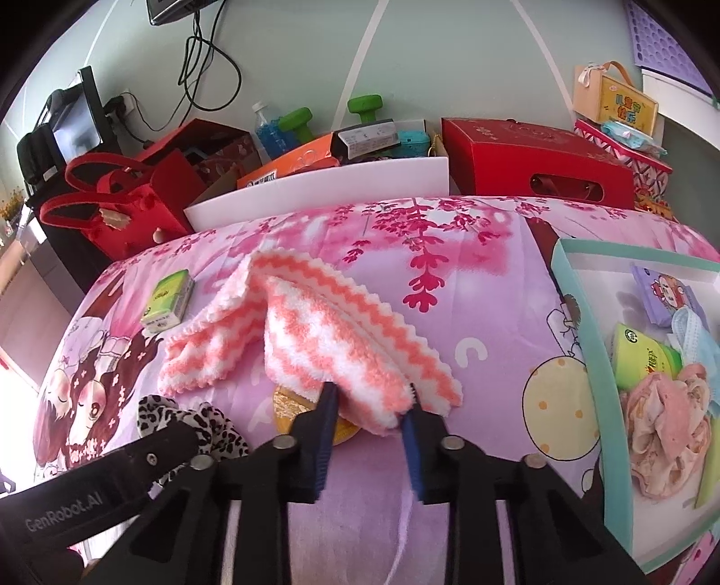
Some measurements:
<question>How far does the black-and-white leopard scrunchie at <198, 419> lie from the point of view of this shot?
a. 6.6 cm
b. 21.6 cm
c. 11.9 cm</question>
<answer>c</answer>
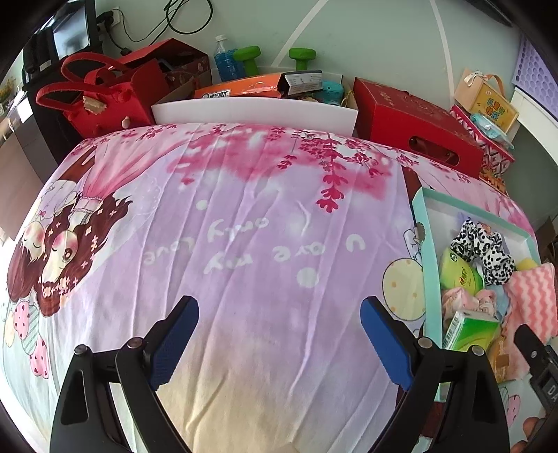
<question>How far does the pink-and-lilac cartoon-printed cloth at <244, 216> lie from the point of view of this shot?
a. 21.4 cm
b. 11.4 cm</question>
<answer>a</answer>
